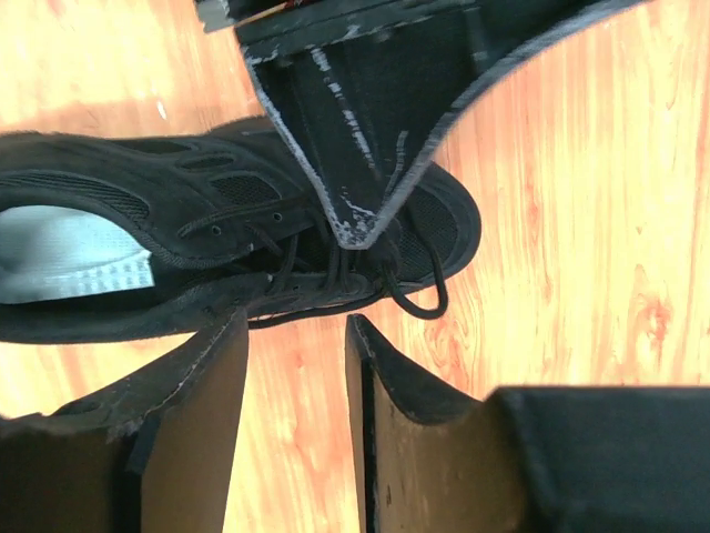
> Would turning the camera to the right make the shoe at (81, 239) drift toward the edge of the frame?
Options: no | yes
yes
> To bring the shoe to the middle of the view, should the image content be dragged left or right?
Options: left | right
right
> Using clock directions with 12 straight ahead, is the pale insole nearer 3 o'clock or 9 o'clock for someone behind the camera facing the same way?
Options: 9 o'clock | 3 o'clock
9 o'clock
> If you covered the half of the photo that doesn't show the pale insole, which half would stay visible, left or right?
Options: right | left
left
